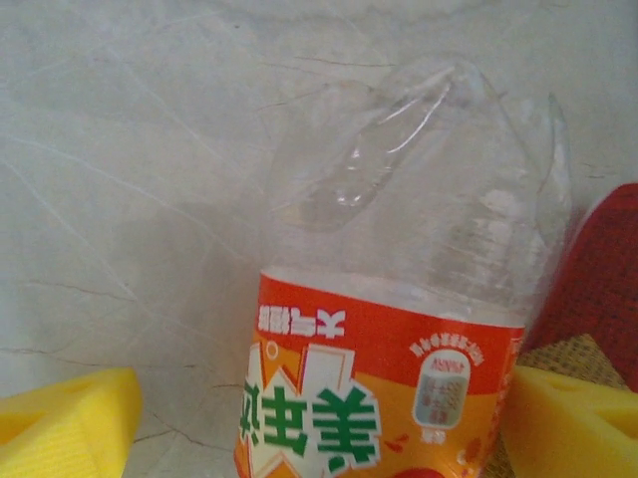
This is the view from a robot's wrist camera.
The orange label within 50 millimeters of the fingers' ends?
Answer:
Yes.
